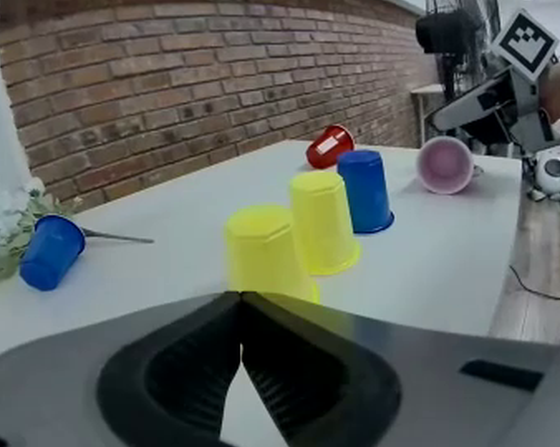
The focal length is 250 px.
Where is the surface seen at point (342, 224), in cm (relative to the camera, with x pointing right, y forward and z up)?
(5.3, 21.6, -0.1)

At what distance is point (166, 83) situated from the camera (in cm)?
63.9

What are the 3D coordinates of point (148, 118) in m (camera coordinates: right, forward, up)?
(-0.396, 0.639, 0.311)

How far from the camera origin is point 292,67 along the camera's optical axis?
95.1 centimetres

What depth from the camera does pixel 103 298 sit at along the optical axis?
218 millimetres

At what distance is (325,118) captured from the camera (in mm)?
1174

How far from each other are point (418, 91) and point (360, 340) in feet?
7.86

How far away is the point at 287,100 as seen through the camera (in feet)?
3.22

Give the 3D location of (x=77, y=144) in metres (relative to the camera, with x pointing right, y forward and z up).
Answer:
(-0.557, 0.526, 0.197)

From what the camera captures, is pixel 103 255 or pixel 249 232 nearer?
pixel 249 232

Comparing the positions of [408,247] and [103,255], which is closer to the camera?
[408,247]

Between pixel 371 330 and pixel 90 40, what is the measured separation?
84.7cm

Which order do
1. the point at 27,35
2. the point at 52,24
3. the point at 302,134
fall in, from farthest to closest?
1. the point at 302,134
2. the point at 52,24
3. the point at 27,35

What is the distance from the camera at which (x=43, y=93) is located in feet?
1.38

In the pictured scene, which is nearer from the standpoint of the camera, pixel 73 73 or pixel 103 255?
pixel 103 255

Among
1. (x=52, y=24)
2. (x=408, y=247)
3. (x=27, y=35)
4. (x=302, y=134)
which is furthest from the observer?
(x=302, y=134)

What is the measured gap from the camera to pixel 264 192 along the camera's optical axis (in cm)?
40.4

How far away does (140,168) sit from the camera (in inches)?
26.39

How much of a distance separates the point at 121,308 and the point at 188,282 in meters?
0.07

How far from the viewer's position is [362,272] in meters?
0.22

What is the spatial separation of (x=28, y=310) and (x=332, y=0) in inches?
63.83

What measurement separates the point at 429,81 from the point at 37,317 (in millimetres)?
3041

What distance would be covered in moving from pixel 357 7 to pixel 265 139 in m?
1.11
